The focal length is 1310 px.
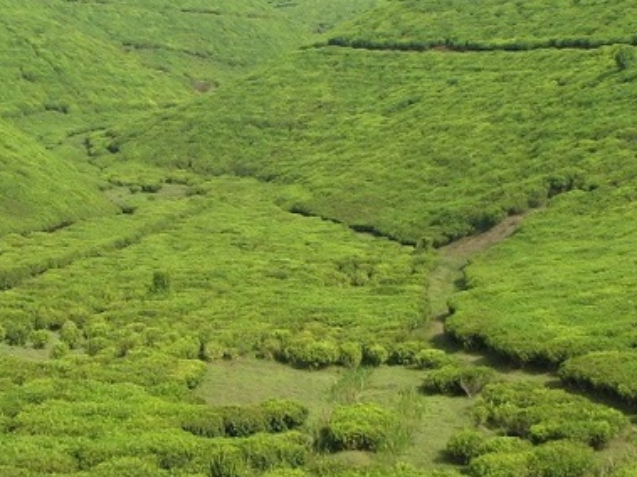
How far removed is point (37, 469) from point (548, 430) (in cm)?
1687

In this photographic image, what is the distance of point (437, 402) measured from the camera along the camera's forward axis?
2025 inches

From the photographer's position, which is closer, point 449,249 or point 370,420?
point 370,420

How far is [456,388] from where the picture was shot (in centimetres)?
5274

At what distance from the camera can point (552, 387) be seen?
169ft

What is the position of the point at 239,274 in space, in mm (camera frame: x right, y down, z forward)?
(-4242, 1935, 71757)

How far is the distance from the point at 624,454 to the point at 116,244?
43.6 m

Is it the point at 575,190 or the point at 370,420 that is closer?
the point at 370,420

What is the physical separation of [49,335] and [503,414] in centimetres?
2367

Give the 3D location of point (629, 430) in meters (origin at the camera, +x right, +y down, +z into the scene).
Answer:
(10.77, 6.66, 45.41)

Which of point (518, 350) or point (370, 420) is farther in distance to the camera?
point (518, 350)

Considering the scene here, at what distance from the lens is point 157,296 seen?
67.6 m

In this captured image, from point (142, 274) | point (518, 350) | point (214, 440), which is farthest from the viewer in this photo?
point (142, 274)

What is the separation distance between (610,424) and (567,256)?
23800 mm

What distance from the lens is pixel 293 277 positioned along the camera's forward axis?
70979 millimetres

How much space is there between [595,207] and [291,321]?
72.9 ft

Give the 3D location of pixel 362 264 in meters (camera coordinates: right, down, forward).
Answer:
(2.46, 1.44, 73.43)

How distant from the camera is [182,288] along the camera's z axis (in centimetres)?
6919

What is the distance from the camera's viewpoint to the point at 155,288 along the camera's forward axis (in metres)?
68.6

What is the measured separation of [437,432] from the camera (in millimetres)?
47534

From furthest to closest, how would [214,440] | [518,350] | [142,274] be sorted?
[142,274] → [518,350] → [214,440]

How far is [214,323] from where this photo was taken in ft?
205

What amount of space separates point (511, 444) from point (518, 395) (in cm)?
584
